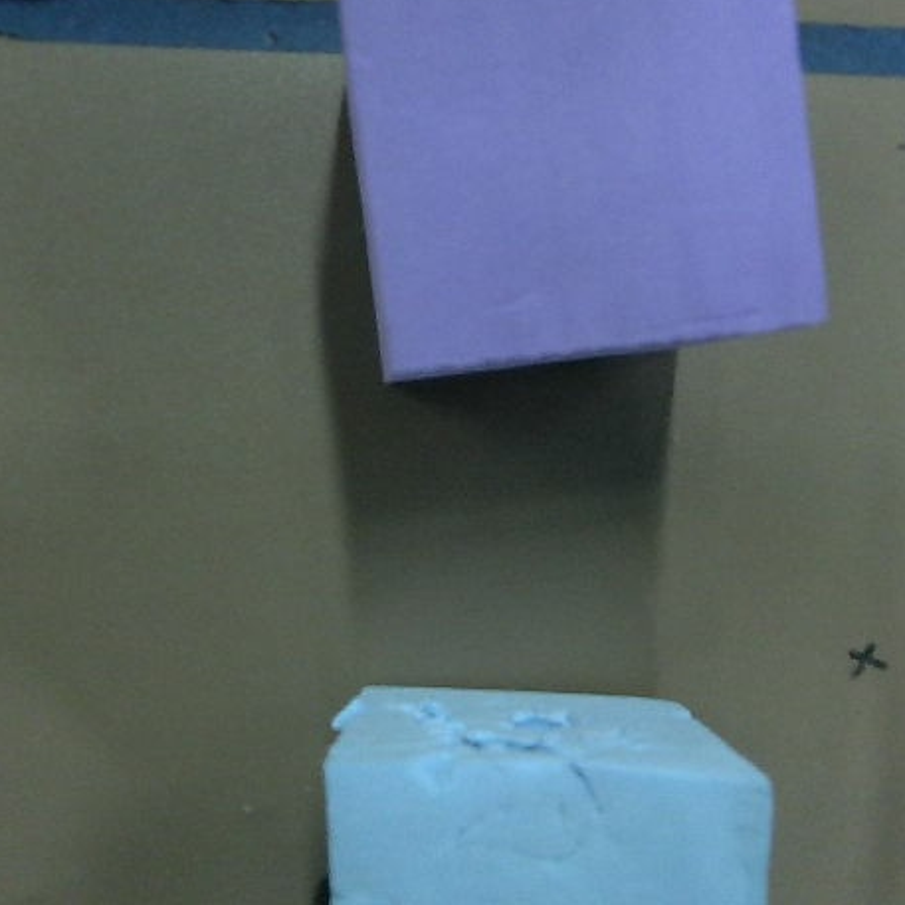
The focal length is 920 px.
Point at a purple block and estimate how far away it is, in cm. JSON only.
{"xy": [583, 137], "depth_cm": 12.1}
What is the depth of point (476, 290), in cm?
12.1
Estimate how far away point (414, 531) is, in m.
0.18
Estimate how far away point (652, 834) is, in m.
0.12
